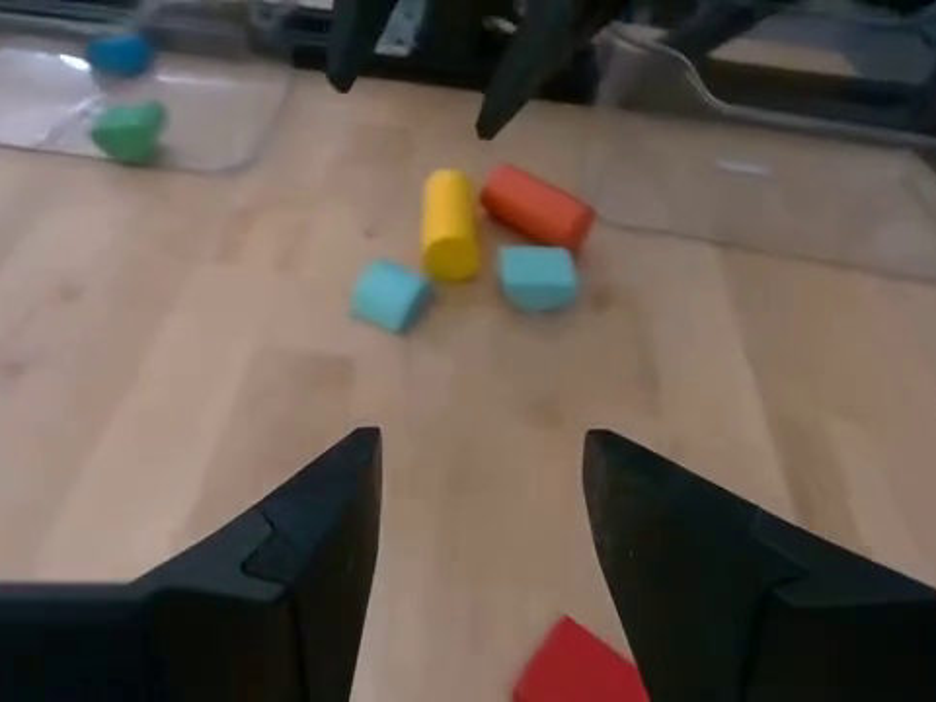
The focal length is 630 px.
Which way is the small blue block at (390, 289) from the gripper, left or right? Left, judging by the image.
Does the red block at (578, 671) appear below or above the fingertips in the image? In the image, the red block at (578, 671) is below the fingertips.
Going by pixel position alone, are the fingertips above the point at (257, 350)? No.
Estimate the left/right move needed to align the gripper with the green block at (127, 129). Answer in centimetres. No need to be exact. Best guess: 18 centimetres to the left.
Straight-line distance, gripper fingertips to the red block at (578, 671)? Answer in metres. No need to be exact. Around 0.11 metres to the red block at (578, 671).
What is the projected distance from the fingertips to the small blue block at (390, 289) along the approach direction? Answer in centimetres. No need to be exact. 20 centimetres.
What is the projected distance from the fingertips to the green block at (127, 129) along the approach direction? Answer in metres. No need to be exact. Estimated 0.29 metres.
